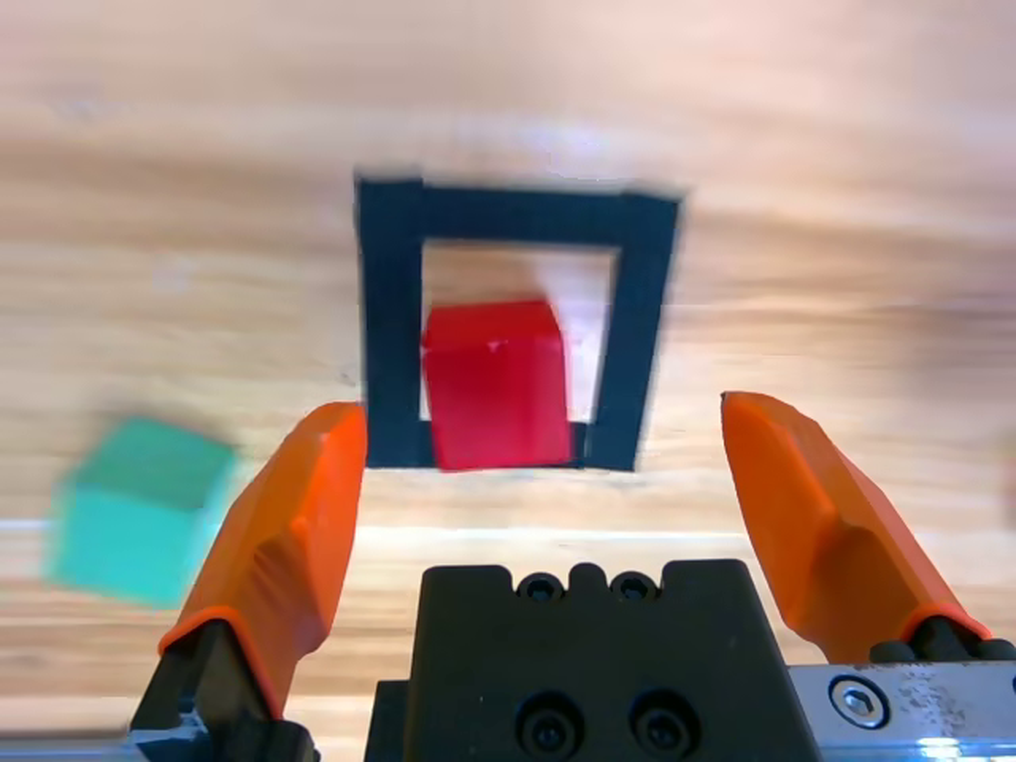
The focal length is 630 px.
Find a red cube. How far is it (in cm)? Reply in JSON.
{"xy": [492, 356], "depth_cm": 17.4}
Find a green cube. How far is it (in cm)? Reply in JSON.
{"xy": [143, 507], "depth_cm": 18.5}
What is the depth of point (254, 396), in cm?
21.6
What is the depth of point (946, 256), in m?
0.213
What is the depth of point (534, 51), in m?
0.179
